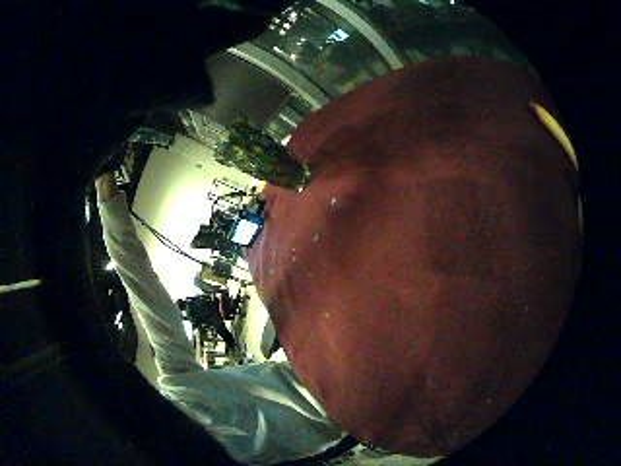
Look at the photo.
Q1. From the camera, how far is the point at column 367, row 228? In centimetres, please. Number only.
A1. 12.3

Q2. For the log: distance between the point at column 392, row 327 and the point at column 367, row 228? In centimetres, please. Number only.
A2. 7.9

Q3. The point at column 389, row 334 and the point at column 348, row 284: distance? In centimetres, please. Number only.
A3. 5.5

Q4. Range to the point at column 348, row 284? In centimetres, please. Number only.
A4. 12.3

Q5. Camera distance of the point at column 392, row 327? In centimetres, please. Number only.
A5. 7.6

